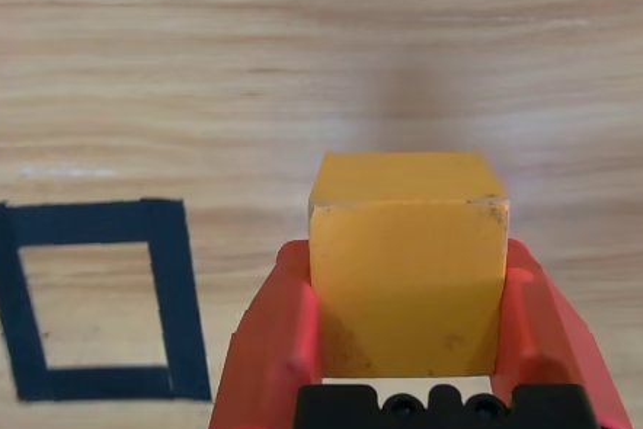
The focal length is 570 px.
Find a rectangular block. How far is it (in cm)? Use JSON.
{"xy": [406, 227], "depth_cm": 11.7}
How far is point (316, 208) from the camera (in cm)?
11.6
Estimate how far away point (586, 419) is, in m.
0.08
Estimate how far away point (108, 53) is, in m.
0.23
